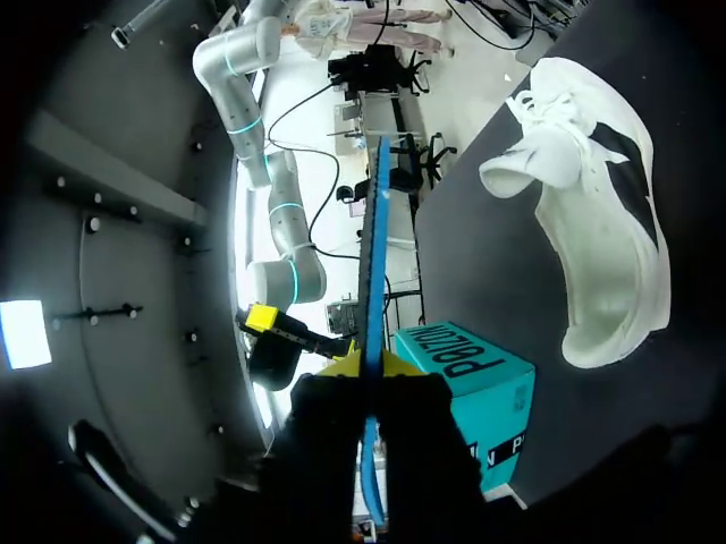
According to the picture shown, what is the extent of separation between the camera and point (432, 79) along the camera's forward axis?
1944 mm

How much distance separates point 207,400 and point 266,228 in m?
2.651

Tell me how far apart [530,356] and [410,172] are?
199.2 centimetres

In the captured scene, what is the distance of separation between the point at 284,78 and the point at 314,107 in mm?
1033

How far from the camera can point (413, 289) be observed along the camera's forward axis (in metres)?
3.351

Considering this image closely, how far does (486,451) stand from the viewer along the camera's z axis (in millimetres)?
254

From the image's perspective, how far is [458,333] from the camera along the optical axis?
1.704 ft

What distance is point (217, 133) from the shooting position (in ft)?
9.088

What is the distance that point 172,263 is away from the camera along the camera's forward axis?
7.584ft

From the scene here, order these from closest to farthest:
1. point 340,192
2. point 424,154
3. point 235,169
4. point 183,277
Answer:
point 340,192 → point 424,154 → point 183,277 → point 235,169

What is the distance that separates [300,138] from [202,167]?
5.150 feet

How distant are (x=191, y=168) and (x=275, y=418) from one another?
4.077m

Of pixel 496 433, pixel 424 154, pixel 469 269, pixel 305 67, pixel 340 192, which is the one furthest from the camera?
pixel 305 67

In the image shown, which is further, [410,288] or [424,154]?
[410,288]

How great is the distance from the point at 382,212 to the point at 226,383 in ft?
12.226

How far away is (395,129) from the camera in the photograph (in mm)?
3151

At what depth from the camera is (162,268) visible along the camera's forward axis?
2.118m

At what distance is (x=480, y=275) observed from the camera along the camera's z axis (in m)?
0.452

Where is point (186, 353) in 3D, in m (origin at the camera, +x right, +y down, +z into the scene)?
(-2.355, 1.125, 2.308)

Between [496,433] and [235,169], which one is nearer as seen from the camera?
[496,433]

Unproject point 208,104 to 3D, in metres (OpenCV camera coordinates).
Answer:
(-2.666, -2.719, 2.631)

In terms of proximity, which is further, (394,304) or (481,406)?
(394,304)

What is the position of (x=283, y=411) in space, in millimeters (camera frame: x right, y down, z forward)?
(-1326, 2287, 3095)
